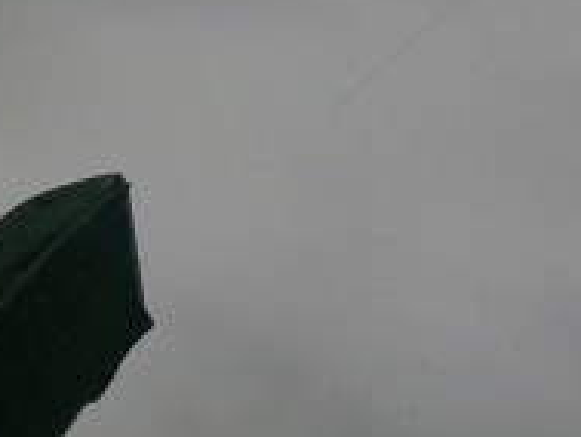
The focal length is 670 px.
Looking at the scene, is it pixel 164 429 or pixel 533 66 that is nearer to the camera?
pixel 164 429

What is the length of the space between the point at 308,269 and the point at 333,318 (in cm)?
1.6

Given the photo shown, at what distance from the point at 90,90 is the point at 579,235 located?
16.2 centimetres

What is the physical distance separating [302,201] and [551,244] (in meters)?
0.068

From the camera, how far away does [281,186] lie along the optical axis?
0.191 meters

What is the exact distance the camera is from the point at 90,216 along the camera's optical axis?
8.1 cm

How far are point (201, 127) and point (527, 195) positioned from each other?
0.332ft

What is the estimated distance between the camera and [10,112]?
0.228 m

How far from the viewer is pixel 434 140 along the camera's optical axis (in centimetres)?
19.9

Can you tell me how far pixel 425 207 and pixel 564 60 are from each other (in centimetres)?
9.0

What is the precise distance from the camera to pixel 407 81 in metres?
0.221

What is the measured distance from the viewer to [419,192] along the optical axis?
18.4 cm

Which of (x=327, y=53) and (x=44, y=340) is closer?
(x=44, y=340)

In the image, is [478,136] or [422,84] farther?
[422,84]

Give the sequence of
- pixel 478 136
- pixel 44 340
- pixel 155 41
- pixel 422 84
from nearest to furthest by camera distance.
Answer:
pixel 44 340 → pixel 478 136 → pixel 422 84 → pixel 155 41

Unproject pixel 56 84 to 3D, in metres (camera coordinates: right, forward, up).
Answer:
(-0.076, 0.236, 0.045)

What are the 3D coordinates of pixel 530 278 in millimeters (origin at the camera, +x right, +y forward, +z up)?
(59, 160, -15)

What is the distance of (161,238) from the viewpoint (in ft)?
0.598

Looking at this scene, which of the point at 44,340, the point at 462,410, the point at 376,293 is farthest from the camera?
the point at 376,293

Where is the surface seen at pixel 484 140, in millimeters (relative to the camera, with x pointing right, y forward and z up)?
(59, 197, 24)

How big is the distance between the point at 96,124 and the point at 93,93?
1.7 cm

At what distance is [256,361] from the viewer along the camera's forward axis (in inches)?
6.03

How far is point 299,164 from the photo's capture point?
7.74 inches
